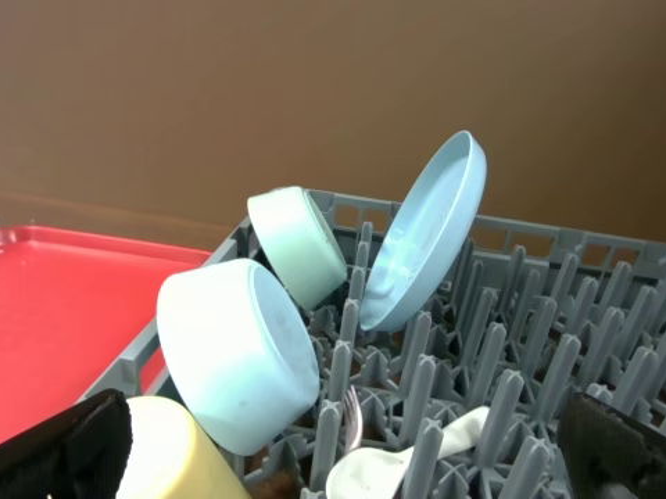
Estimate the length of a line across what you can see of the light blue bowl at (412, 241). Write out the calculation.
Actual span ≈ 14.9 cm
Edge pixels: (373, 330), (476, 145)
Span in the image = √((476 − 373)² + (330 − 145)²) = 212 px
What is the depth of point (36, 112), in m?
0.614
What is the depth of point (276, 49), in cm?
55.1
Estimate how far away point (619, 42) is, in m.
0.511
